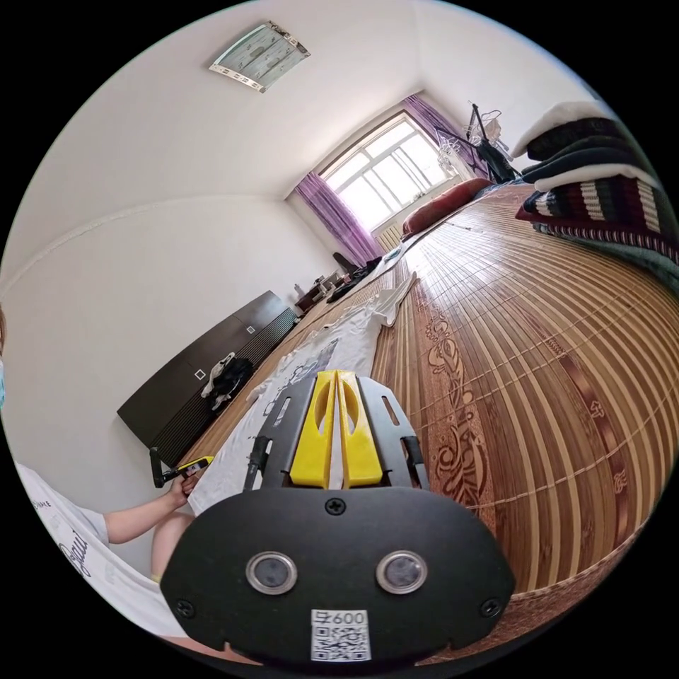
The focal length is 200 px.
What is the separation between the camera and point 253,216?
9.894 ft

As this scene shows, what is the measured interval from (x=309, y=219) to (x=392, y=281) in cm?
459.8

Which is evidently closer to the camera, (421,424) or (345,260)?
(421,424)

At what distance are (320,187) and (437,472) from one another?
16.794 feet

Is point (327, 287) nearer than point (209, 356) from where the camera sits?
No

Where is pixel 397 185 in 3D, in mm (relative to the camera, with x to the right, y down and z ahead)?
(1220, -3476, 3305)

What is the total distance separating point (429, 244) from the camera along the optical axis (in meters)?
0.666

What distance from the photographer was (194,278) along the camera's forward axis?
187.2cm

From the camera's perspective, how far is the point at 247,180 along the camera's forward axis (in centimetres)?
257.6

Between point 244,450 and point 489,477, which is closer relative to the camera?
point 489,477

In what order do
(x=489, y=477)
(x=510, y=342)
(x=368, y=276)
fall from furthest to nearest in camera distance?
(x=368, y=276)
(x=510, y=342)
(x=489, y=477)

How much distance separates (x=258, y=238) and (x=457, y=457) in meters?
3.722

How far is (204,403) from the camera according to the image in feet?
4.562

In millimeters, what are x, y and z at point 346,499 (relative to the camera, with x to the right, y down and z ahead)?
(2, 41, 44)

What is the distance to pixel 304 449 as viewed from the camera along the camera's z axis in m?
0.067

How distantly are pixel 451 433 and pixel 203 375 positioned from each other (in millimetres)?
1881

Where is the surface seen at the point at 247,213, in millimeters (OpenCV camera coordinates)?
(-1703, -2455, 2915)

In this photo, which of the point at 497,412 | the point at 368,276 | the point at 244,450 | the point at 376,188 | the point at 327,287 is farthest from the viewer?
the point at 376,188

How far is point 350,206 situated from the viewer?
3838 millimetres

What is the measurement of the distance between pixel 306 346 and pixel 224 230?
2.874 meters

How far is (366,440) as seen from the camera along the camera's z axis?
7.0cm

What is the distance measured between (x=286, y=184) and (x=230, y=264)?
2.726 m

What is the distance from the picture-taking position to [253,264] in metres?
2.648
